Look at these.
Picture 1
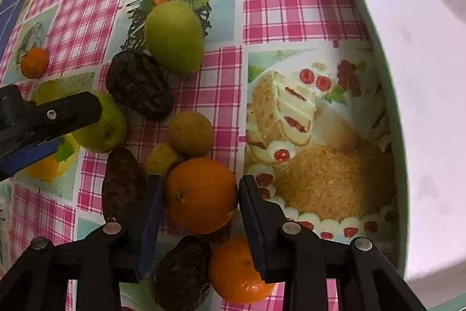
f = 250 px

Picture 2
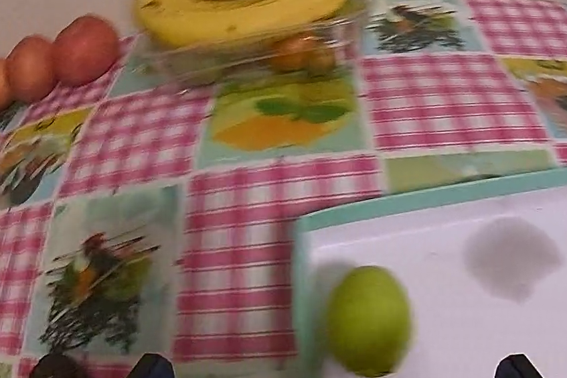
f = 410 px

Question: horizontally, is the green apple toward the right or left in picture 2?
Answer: Right.

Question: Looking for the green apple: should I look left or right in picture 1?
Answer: Left.

